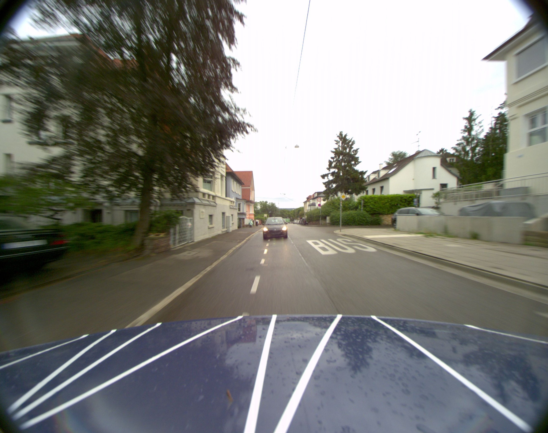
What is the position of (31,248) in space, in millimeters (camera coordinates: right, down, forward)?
(-5145, 638, 4062)

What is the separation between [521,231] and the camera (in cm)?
672

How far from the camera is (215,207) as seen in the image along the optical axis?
44.4 ft

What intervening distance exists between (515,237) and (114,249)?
14323 millimetres

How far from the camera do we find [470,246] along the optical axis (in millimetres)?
7754

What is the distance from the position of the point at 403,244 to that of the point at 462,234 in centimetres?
290

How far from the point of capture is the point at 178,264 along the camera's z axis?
20.7ft

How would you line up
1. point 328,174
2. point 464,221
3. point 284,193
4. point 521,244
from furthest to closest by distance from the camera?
point 284,193, point 328,174, point 464,221, point 521,244

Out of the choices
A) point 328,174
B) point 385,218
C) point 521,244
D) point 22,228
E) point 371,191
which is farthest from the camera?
point 371,191

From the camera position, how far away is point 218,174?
14869 mm

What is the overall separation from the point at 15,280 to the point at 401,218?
17221 mm

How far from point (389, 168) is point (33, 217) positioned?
40302mm

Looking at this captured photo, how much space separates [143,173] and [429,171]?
3202cm

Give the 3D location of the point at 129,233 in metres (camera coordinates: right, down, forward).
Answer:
(-5.74, 0.58, 7.57)

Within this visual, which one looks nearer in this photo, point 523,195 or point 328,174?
point 523,195

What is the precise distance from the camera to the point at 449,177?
27.4m

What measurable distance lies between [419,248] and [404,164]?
26829mm

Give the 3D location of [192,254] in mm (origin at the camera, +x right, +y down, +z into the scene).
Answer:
(-3407, 1475, 7943)

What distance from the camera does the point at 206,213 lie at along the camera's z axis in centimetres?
1192

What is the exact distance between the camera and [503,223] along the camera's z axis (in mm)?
7246

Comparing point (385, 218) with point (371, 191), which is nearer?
point (385, 218)

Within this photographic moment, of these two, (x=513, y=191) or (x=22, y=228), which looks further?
(x=513, y=191)

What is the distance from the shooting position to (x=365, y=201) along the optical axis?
76.7 feet
